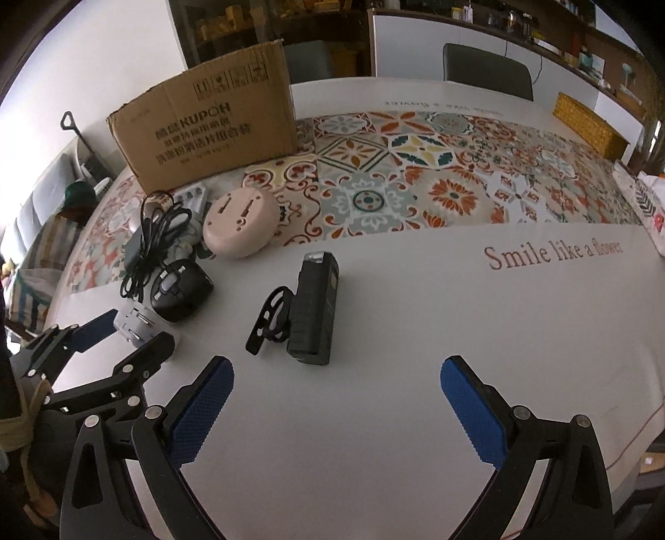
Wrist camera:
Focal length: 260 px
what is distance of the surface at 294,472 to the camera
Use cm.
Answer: The surface at 294,472 sits about 12.3 cm away.
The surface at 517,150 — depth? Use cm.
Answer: I'd say 28.7 cm.
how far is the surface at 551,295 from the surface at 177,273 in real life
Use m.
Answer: Looks like 0.313 m.
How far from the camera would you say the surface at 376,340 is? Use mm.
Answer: It's 164 mm away.
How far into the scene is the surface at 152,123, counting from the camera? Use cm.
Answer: That's 19.3 cm.
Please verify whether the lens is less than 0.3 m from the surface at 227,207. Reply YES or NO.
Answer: YES
